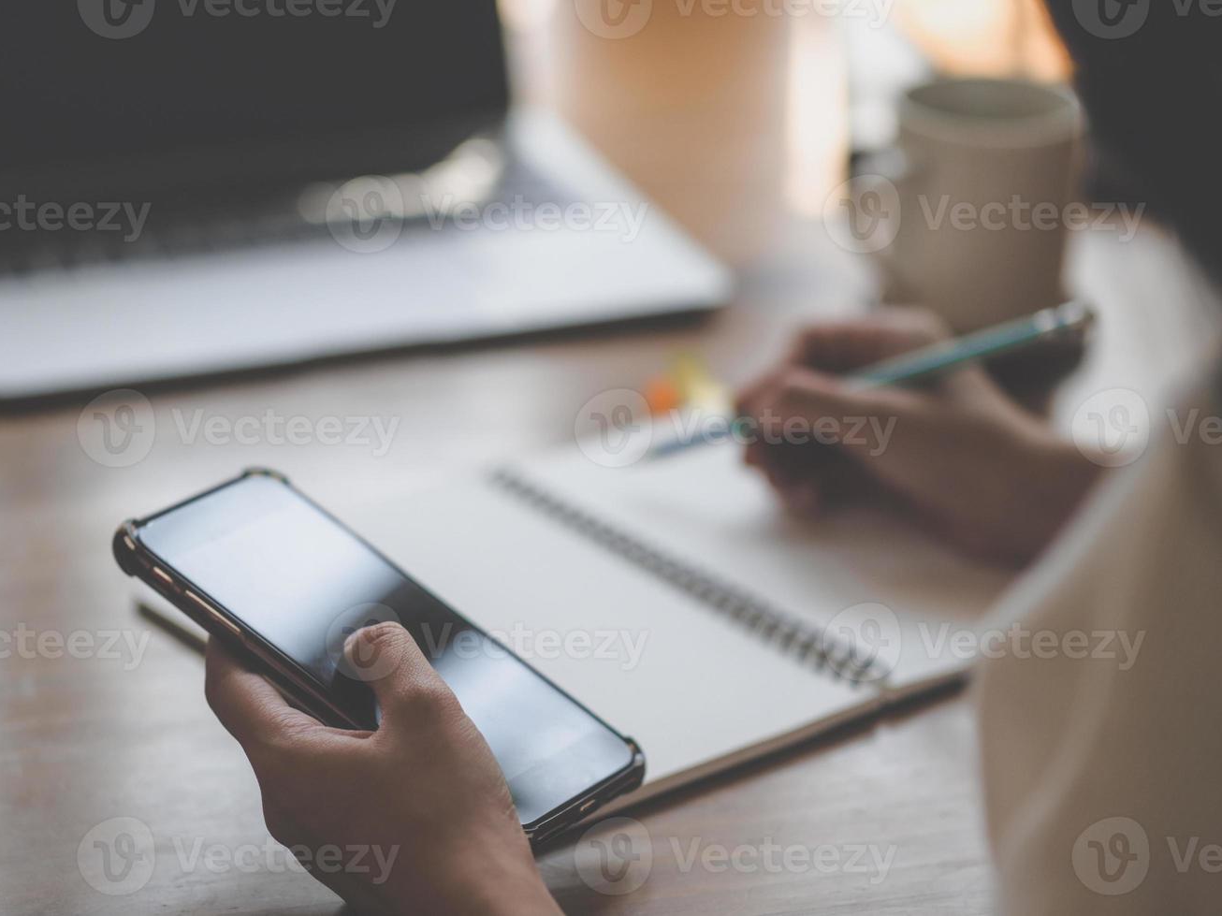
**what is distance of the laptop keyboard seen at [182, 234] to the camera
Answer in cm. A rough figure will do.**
That's 88cm.

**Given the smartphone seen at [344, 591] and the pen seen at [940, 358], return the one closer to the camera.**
The smartphone is closest.

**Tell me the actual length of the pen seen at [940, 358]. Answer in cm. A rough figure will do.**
Probably 15cm.

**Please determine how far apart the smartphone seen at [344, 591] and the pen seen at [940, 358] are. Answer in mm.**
I get 228mm.

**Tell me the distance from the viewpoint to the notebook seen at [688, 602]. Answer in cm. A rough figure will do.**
The notebook seen at [688, 602] sits about 67cm away.

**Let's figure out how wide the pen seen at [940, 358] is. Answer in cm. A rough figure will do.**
It's about 1cm across.

